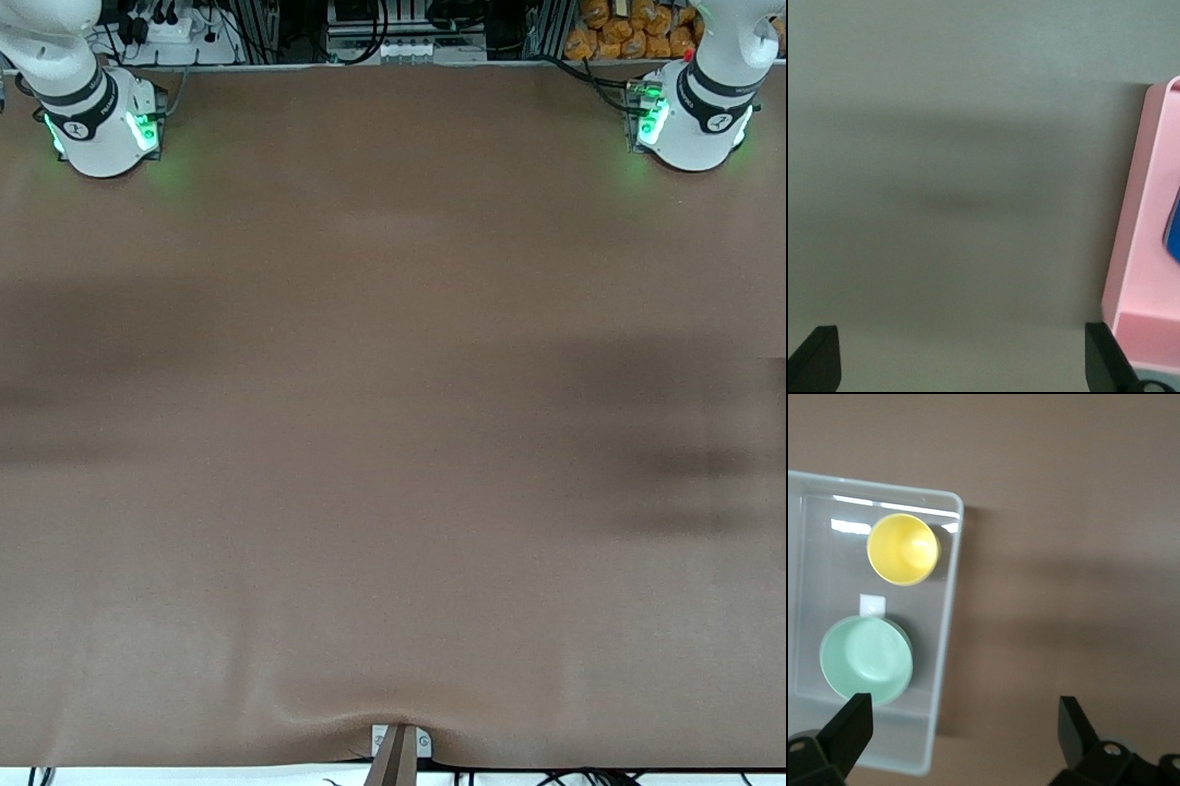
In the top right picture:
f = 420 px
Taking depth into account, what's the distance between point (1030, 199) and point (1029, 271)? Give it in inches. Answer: around 4.0 inches
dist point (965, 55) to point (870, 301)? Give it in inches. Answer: around 14.4 inches
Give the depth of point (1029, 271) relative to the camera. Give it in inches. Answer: around 22.4 inches
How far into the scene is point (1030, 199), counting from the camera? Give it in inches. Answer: around 21.3 inches
